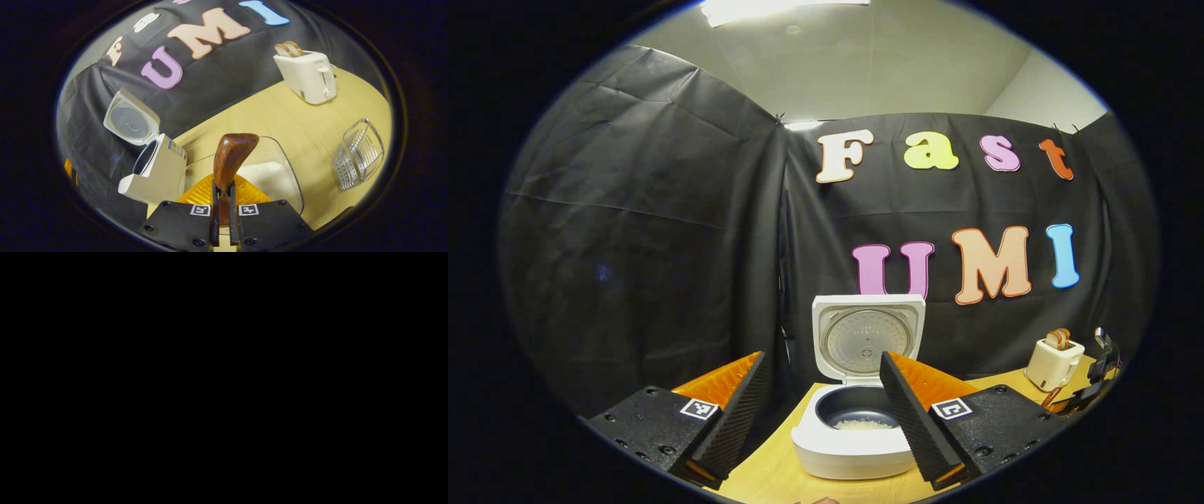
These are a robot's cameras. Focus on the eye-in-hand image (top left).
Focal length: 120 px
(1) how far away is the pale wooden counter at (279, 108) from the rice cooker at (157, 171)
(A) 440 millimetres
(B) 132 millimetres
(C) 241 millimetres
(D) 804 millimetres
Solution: (A)
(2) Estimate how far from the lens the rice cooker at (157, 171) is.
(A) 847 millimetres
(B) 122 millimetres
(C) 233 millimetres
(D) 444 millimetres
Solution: (C)
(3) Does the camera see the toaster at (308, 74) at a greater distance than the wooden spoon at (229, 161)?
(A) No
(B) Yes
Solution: (B)
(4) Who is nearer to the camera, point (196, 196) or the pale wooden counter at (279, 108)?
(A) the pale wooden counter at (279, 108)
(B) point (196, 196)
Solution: (B)
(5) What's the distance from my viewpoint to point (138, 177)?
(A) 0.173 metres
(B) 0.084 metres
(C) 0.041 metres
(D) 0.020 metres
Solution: (A)
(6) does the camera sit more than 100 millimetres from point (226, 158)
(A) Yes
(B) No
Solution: (B)
